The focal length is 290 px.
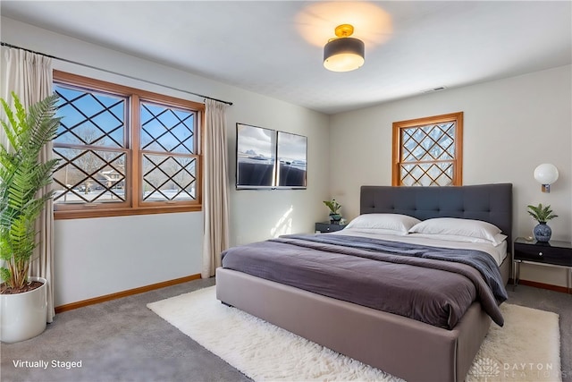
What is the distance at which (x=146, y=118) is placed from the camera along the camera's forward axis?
3566 millimetres

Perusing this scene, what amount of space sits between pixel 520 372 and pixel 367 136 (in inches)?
156

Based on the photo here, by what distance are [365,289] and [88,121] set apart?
10.5 ft

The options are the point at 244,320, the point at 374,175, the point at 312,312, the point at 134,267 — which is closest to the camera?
the point at 312,312

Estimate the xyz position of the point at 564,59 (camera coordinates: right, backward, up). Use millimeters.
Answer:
(3088, -3271, 1457)

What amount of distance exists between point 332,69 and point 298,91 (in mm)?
1768

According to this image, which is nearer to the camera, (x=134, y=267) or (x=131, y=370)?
(x=131, y=370)

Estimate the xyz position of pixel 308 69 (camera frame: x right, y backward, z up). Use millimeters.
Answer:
(278, -3602, 1484)

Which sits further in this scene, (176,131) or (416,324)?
(176,131)

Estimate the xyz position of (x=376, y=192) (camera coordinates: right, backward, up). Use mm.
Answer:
(1507, -4898, -30)

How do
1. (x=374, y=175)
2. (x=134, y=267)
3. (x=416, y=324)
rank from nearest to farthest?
1. (x=416, y=324)
2. (x=134, y=267)
3. (x=374, y=175)

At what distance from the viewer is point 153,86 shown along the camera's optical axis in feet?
11.5

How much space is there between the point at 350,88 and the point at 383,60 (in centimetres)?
95

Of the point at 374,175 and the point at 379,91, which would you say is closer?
the point at 379,91

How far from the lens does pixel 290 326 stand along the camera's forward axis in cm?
234

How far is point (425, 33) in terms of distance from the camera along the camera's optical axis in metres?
2.71

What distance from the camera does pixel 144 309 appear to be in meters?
2.91

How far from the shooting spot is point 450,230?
3.59 metres

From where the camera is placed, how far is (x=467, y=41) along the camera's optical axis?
9.34 ft

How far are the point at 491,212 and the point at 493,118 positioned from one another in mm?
1254

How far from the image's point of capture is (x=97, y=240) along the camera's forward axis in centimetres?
307

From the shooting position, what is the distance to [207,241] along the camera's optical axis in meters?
3.90

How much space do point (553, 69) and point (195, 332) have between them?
4.84 metres
